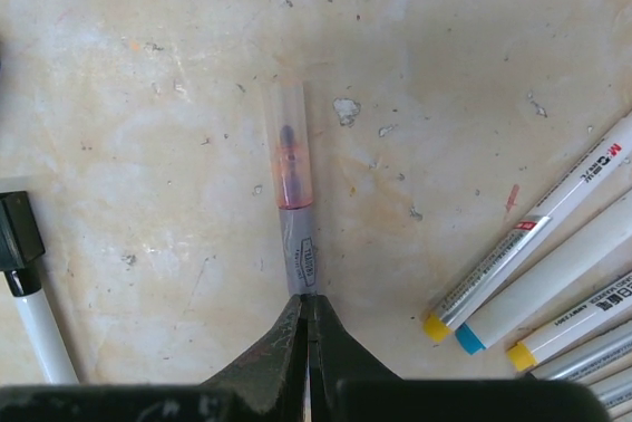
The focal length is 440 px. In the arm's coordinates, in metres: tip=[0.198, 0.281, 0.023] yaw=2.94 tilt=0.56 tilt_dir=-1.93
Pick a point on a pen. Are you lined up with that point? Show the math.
Pen: at (619, 142)
Going straight down, the gripper lands at: (307, 284)
Error right in the image ≈ 0.103 m
Error up in the image ≈ 0.053 m
Image right, in the arm's axes = (cos(yaw), sin(yaw)) = (cos(2.94), sin(2.94)) = (-0.980, 0.200)
Image up, in the arm's axes = (-sin(yaw), cos(yaw)) = (-0.200, -0.980)
Move = error right * image right + error up * image up = 0.103 * (-0.980, 0.200) + 0.053 * (-0.200, -0.980) = (-0.112, -0.031) m
Goal = tip + move = (0.198, 0.281) + (-0.112, -0.031) = (0.086, 0.250) m
Distance to move = sqrt((-0.112)^2 + (-0.031)^2) = 0.116 m
Lined up (within 0.02 m)? 0.116 >= 0.02, so no
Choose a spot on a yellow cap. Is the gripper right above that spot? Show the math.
Yellow cap: at (523, 358)
Going straight down, the gripper lands at: (307, 284)
Error right in the image ≈ 0.084 m
Error up in the image ≈ -0.030 m
Image right, in the arm's axes = (cos(yaw), sin(yaw)) = (cos(2.94), sin(2.94)) = (-0.980, 0.200)
Image up, in the arm's axes = (-sin(yaw), cos(yaw)) = (-0.200, -0.980)
Move = error right * image right + error up * image up = 0.084 * (-0.980, 0.200) + (-0.030) * (-0.200, -0.980) = (-0.076, 0.046) m
Goal = tip + move = (0.198, 0.281) + (-0.076, 0.046) = (0.122, 0.327) m
Distance to move = sqrt((-0.076)^2 + 0.046^2) = 0.089 m
Lined up (within 0.02 m)? 0.089 >= 0.02, so no
